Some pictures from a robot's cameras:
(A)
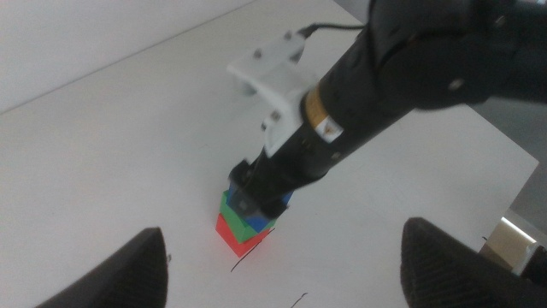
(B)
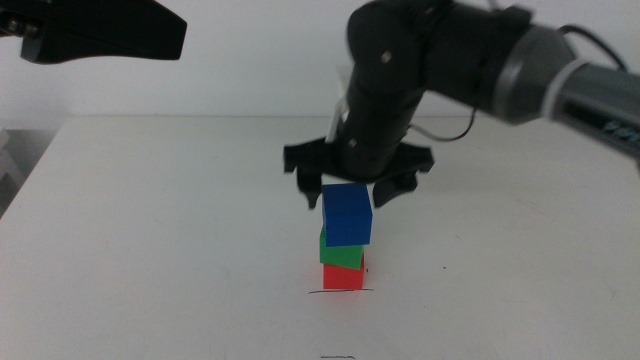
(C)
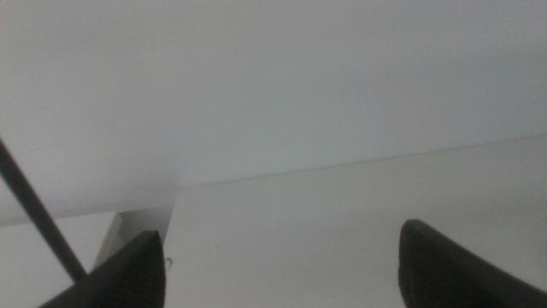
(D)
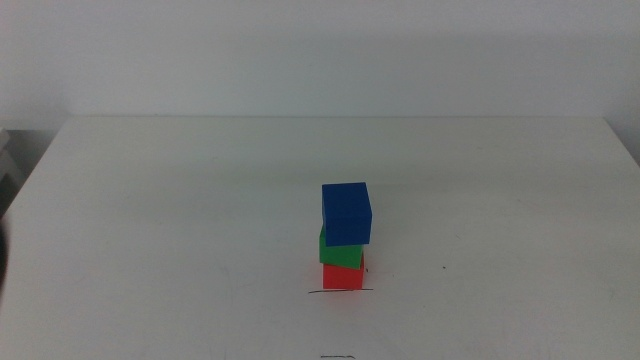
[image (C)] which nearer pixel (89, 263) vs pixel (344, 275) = Pixel (344, 275).
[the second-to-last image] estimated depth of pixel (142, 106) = 61.3 cm.
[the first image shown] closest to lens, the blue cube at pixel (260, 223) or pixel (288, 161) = Pixel (288, 161).
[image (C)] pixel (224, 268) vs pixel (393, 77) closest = Pixel (224, 268).
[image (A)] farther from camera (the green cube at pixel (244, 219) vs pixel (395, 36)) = The green cube at pixel (244, 219).
